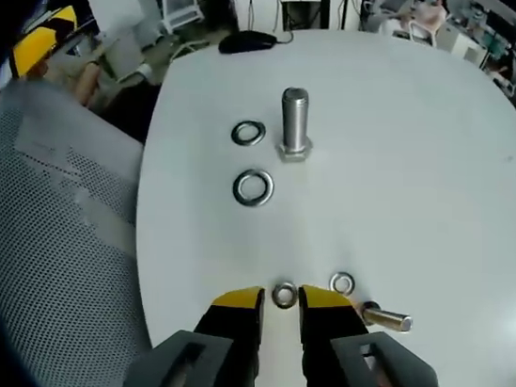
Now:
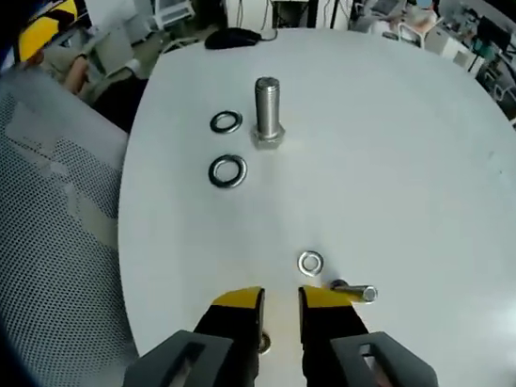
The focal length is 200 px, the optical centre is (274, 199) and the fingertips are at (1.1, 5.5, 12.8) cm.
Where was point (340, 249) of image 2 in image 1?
[370, 269]
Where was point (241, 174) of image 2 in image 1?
[267, 191]
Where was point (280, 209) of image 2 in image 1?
[310, 228]
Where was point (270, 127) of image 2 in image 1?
[297, 141]
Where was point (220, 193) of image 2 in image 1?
[245, 211]
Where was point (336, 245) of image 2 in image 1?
[365, 264]
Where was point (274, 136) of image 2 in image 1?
[302, 149]
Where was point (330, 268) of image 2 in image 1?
[361, 290]
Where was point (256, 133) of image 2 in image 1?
[282, 146]
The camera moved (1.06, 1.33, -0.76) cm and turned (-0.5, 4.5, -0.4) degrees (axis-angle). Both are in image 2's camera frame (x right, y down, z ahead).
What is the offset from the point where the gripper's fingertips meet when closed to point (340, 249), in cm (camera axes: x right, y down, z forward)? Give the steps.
Match in image 1: (370, 269)
Lens distortion: too large to triangulate
Depth ≈ 14.8 cm
Right of the camera ≈ 5.2 cm
Down from the camera ≈ 4.0 cm
From the fingertips = (right, down, depth) - fingertips = (5.2, 4.0, 14.8) - (1.1, 5.5, 12.8) = (4.1, -1.5, 2.0) cm
If I closed now, would that point be between the fingertips? no
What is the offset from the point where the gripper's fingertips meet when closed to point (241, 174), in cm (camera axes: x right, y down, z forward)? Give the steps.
Match in image 1: (267, 191)
Lens distortion: small
Without the rotation = (267, 191) rotated by (0.5, -4.5, 0.4) degrees = (251, 189)
Parallax in y = 189 - 174 = 15 px
Pixels from centre = 189 - 199 = -10 px
Depth = (focal length × move down - pixels from centre × move ahead) / parallax = (200 × 1.33 - (-10) × (-0.76)) / 15 = (266 - 7.6) / 15 = 258.4 / 15 = 17.2 cm
Right of the camera = (x - centre x) × depth / focal length = (241 - 274) × 17.2 / 200 = -2.8 cm
Down from the camera = (y - centre y) × depth / focal length = (174 - 199) × 17.2 / 200 = -2.1 cm
From the fingertips = (right, down, depth) - fingertips = (-2.8, -2.1, 17.2) - (1.1, 5.5, 12.8) = (-3.9, -7.6, 4.4) cm
If I closed now, would that point be between the fingertips? no
